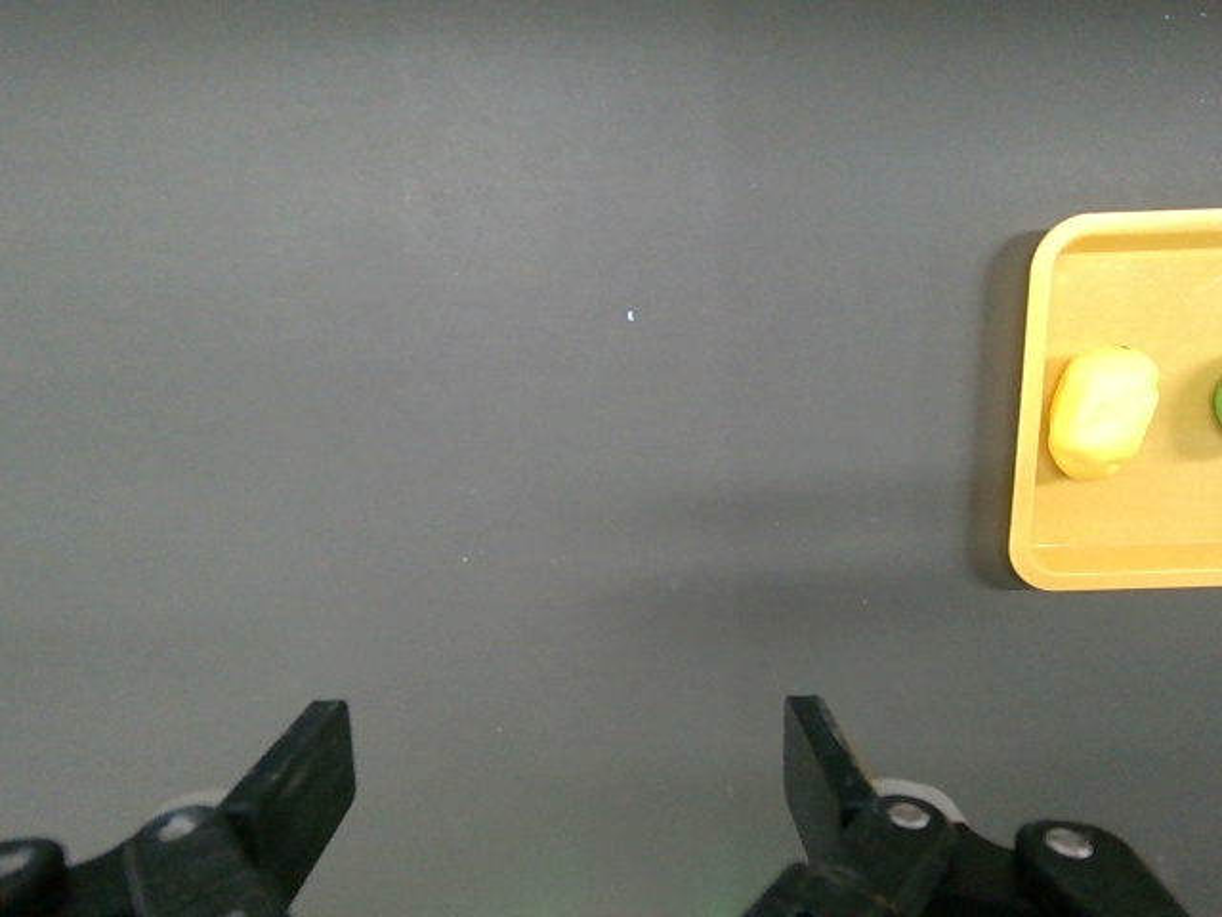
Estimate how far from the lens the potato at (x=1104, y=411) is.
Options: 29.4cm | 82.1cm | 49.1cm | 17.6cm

49.1cm

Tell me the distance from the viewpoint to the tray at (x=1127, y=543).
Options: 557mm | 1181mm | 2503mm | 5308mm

557mm

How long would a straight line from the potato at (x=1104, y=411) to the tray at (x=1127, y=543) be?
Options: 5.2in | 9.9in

5.2in

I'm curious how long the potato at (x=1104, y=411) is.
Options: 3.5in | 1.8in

3.5in

